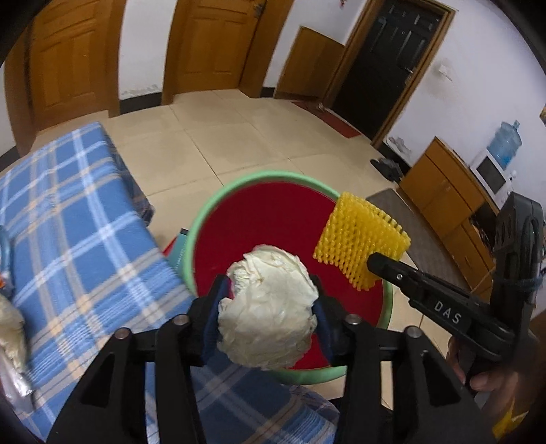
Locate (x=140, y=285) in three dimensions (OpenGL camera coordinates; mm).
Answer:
(-96, -44, -129)

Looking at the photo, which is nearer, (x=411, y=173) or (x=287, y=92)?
(x=411, y=173)

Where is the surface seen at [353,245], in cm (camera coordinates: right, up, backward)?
(7.9, -1.9, -19.1)

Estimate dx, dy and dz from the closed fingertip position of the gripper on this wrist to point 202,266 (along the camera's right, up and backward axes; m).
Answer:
(-0.074, -0.009, -0.087)

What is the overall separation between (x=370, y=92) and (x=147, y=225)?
253.0cm

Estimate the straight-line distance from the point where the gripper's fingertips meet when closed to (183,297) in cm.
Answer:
6.5

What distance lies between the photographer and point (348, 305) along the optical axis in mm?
278

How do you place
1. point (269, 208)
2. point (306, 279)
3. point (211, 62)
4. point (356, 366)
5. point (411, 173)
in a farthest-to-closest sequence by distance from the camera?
1. point (211, 62)
2. point (411, 173)
3. point (269, 208)
4. point (306, 279)
5. point (356, 366)

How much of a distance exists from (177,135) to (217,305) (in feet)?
4.385

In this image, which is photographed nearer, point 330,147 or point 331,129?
point 330,147

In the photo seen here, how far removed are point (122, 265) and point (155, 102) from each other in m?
1.719

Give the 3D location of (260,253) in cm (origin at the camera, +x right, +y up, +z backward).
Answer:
(-0.6, -1.5, -11.0)

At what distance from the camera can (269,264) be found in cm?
10.3

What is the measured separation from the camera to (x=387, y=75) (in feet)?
5.280

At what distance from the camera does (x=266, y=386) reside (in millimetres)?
112

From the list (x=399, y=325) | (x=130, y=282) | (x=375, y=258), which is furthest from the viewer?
(x=399, y=325)

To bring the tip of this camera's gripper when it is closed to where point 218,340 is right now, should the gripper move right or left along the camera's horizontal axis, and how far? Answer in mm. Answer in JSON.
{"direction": "left", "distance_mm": 23}

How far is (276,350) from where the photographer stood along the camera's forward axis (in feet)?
0.264

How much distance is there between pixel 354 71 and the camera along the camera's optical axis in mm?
1871

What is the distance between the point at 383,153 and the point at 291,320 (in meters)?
2.377

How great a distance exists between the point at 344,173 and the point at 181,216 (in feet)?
3.709

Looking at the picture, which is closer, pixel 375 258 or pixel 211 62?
pixel 375 258

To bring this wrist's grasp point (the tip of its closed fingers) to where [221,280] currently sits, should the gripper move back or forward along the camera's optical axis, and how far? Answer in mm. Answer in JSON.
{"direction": "back", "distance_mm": 27}

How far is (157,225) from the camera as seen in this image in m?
0.763

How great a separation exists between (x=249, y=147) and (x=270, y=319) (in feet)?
4.240

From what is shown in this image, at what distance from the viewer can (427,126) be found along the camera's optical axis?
144.7 centimetres

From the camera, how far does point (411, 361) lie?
0.151 feet
